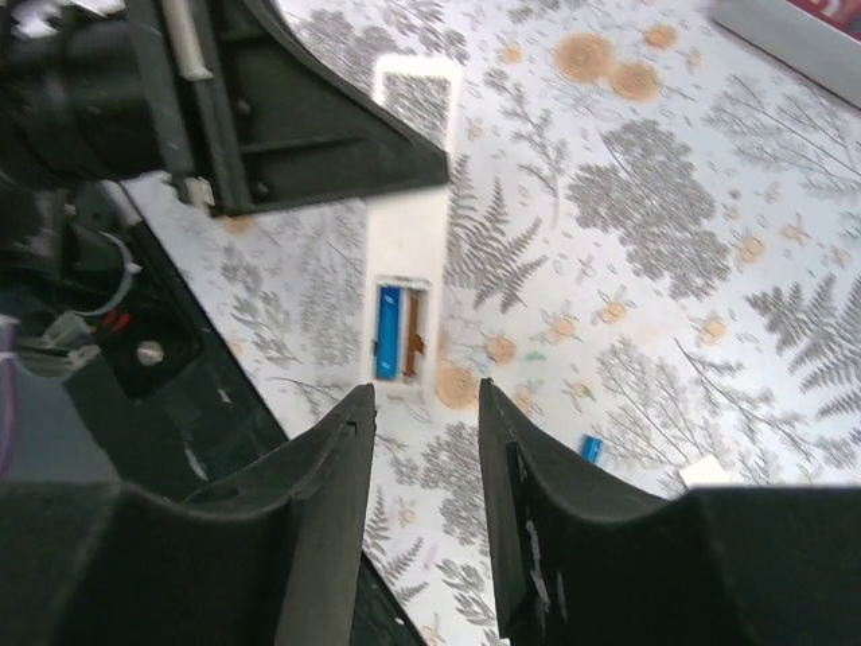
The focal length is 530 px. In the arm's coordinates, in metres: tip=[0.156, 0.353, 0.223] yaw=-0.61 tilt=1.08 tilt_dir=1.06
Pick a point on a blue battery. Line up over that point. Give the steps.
Blue battery: at (390, 295)
Where the gripper would land: (486, 418)
Gap right in the image ~ -0.029 m
Gap up in the image ~ 0.049 m
Image right, in the arm's axes = (cos(yaw), sin(yaw)) = (cos(-0.61), sin(-0.61)) = (0.820, -0.573)
Image up, in the arm's axes = (-sin(yaw), cos(yaw)) = (0.573, 0.820)
Move = gap right * image right + gap up * image up = -0.029 * (0.820, -0.573) + 0.049 * (0.573, 0.820) = (0.004, 0.057) m
Goal = tip + move = (0.156, 0.353) + (0.004, 0.057) = (0.160, 0.410) m
Distance to move = sqrt(0.004**2 + 0.057**2) = 0.057 m
Lined up already (within 0.02 m)? 0.057 >= 0.02, so no
